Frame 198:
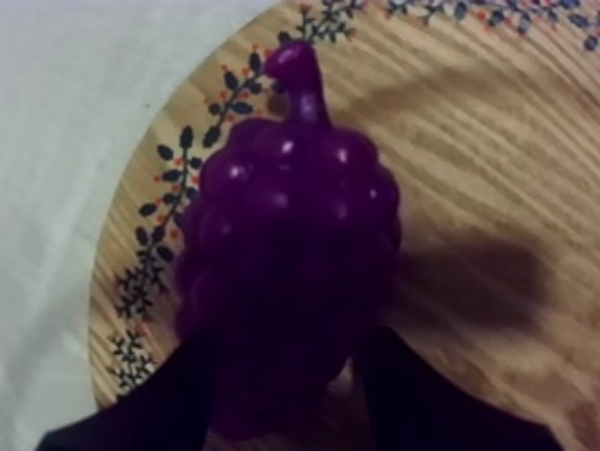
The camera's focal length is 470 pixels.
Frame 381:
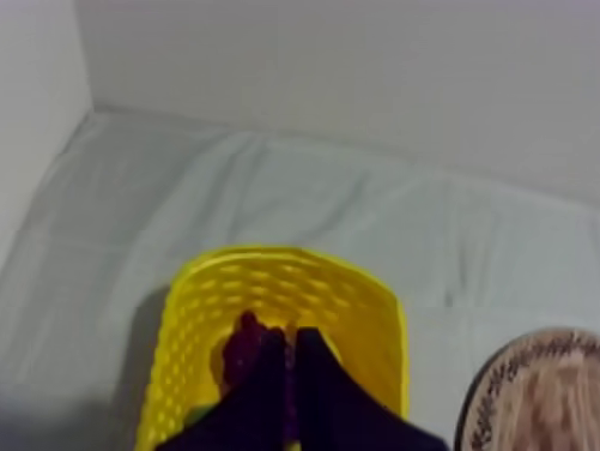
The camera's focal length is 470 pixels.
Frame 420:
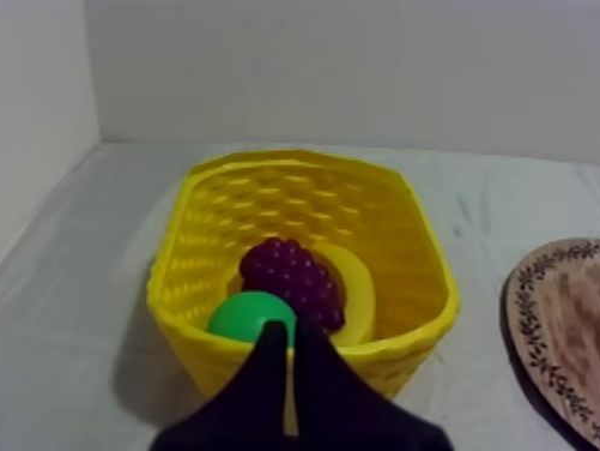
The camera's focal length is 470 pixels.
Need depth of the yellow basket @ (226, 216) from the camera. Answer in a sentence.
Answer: The camera sees the yellow basket @ (226, 216) at a depth of 41.8 cm.
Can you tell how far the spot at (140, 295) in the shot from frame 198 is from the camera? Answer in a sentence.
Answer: The estimated depth of the spot at (140, 295) in the shot from frame 198 from the camera is 19.2 cm.
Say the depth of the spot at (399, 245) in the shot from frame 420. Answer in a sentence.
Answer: Along the camera's viewing axis, the spot at (399, 245) in the shot from frame 420 is 37.7 cm out.
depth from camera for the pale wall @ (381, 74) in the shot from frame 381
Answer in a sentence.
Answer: Looking through the camera, the pale wall @ (381, 74) in the shot from frame 381 is about 55.8 cm away.
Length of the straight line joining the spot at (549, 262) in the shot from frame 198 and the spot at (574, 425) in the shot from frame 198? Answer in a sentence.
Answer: The straight-line distance between the spot at (549, 262) in the shot from frame 198 and the spot at (574, 425) in the shot from frame 198 is 7.1 cm.
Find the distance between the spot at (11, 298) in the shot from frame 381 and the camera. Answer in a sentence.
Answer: Relative to the camera, the spot at (11, 298) in the shot from frame 381 sits at a depth of 45.3 cm.
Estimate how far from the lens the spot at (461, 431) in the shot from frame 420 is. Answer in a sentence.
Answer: The estimated depth of the spot at (461, 431) in the shot from frame 420 from the camera is 29.3 cm.
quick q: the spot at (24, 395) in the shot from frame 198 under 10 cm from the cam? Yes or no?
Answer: no
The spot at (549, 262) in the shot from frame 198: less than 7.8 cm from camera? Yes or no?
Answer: no
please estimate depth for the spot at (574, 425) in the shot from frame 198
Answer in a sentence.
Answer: The image puts the spot at (574, 425) in the shot from frame 198 at a depth of 15.3 cm.
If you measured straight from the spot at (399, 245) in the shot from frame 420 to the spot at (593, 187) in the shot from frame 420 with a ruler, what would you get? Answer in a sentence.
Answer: Measured in 3D, the distance from the spot at (399, 245) in the shot from frame 420 to the spot at (593, 187) in the shot from frame 420 is 40.8 cm.
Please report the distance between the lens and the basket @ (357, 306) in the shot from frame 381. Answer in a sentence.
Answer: The basket @ (357, 306) in the shot from frame 381 lies at roughly 41.4 cm from the camera.
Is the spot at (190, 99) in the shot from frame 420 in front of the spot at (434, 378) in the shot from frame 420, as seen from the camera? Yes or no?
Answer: no
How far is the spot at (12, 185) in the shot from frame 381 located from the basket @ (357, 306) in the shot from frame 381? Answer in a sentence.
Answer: The spot at (12, 185) in the shot from frame 381 and the basket @ (357, 306) in the shot from frame 381 sit about 41.8 cm from each other.
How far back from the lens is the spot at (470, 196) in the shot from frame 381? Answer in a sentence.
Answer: From where the picture was taken, the spot at (470, 196) in the shot from frame 381 is about 61.8 cm away.
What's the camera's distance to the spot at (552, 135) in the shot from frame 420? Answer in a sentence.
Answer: The camera is separated from the spot at (552, 135) in the shot from frame 420 by 65.5 cm.
